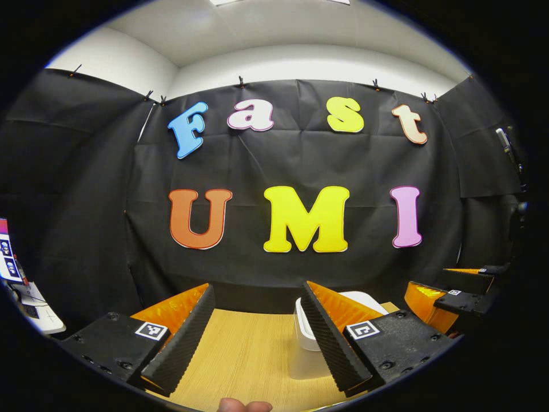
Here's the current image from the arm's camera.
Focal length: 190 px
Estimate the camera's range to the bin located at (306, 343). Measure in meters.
0.238 meters.
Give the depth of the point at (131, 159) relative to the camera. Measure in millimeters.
738 millimeters.
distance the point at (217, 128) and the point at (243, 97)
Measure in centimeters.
27.3 centimeters.
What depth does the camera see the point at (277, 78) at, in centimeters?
89.4 centimeters.
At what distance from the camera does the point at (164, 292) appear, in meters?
0.713 meters.
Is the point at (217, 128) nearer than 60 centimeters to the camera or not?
No.
